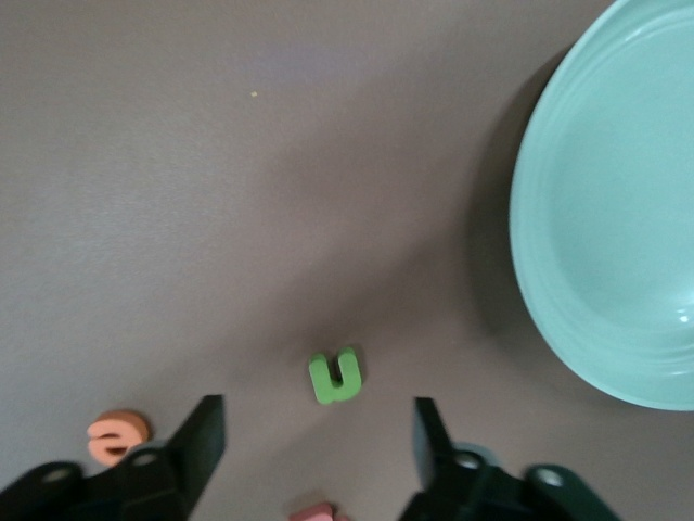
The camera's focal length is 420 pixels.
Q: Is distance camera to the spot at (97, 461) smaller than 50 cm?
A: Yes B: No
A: A
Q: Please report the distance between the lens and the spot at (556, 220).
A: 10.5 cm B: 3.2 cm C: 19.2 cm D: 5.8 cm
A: C
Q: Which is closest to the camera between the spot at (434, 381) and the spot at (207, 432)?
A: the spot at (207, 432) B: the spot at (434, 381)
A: A
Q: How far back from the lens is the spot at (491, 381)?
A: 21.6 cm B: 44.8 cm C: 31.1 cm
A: A
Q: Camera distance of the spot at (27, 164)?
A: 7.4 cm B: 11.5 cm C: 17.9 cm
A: C
